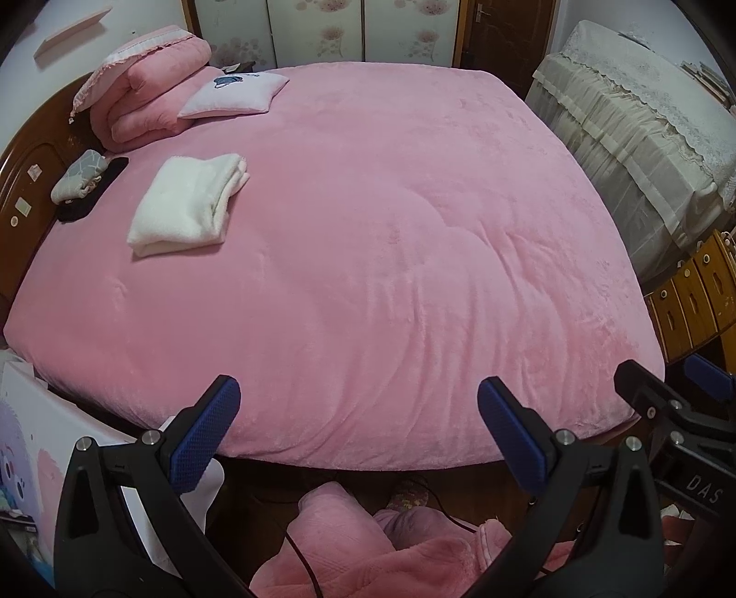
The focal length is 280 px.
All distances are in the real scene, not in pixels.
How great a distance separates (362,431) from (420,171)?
2.150ft

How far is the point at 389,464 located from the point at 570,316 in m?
0.484

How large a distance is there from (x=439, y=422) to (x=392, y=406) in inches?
3.26

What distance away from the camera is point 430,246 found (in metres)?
0.584

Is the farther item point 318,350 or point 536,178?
point 536,178

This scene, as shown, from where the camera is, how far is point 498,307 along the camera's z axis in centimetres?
51.0

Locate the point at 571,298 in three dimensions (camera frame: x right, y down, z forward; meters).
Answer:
(0.476, -0.002, 0.524)

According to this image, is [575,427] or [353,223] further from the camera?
[353,223]

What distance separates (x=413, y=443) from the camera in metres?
0.398

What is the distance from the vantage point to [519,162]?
78.6 cm

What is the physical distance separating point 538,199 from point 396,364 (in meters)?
0.657

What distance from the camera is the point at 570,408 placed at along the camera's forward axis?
0.408 metres

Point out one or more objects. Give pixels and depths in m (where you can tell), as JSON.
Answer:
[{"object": "small pillow", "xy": [232, 94]}, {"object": "pink bedspread", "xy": [391, 258], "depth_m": 0.565}, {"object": "pink folded quilt", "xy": [147, 101]}]

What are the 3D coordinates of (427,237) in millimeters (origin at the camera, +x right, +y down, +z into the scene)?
(136, -133, 595)

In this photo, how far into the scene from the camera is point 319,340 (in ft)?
1.575

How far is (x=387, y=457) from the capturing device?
1.303 ft

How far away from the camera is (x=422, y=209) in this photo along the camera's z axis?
640mm
